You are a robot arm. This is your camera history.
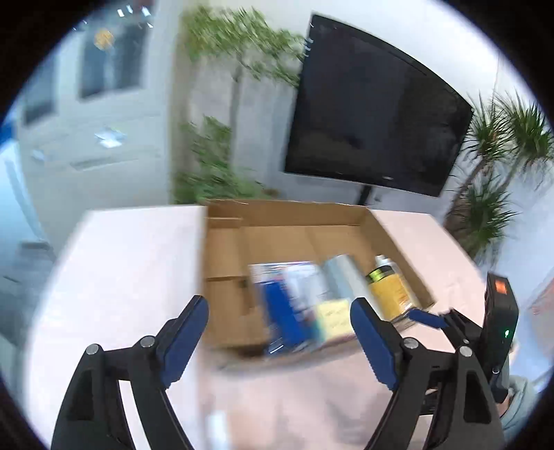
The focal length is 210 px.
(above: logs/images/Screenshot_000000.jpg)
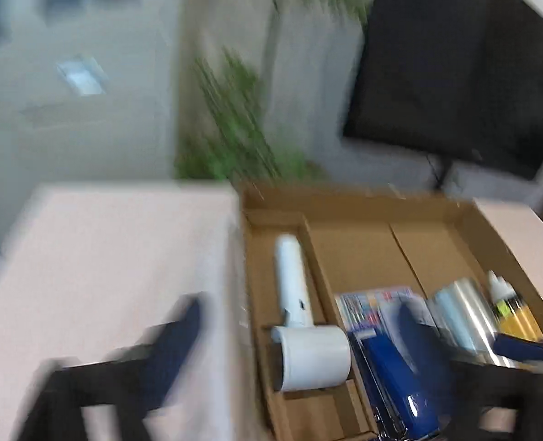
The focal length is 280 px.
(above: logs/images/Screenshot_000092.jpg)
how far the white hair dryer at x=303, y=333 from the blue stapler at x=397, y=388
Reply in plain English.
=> It comes to 95 mm.
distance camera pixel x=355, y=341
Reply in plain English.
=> 244 mm, roughly.
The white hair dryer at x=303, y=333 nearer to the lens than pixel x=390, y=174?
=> yep
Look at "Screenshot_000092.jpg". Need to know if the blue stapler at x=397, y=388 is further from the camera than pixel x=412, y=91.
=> nope
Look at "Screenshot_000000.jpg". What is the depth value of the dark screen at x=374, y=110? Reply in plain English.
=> Roughly 738 mm from the viewpoint.
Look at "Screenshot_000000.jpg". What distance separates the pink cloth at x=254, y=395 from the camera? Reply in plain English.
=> The depth is 253 mm.
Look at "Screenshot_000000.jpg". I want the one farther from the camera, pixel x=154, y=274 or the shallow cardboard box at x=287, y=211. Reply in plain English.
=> That's the shallow cardboard box at x=287, y=211.
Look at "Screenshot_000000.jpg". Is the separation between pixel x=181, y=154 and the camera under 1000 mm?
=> yep
